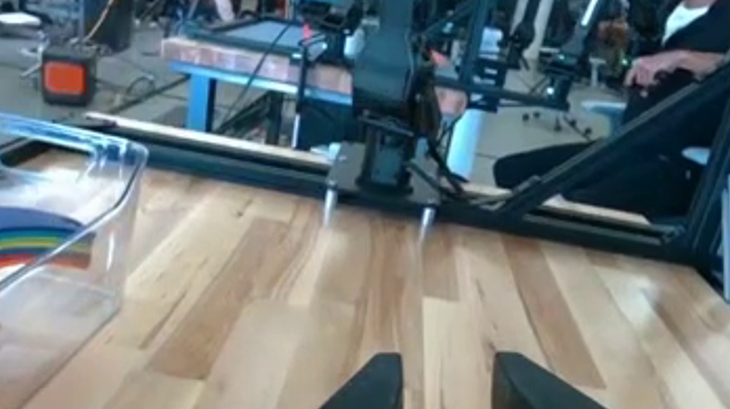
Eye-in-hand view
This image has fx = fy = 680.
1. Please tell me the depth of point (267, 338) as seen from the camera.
Its depth is about 0.460 m.
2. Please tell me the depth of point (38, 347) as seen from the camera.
Its depth is about 0.407 m.
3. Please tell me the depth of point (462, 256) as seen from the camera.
Its depth is about 0.666 m.
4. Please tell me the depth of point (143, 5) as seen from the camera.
Its depth is about 4.388 m.
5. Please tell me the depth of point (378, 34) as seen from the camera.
Its depth is about 0.690 m.
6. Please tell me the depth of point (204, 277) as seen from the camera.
Its depth is about 0.534 m.
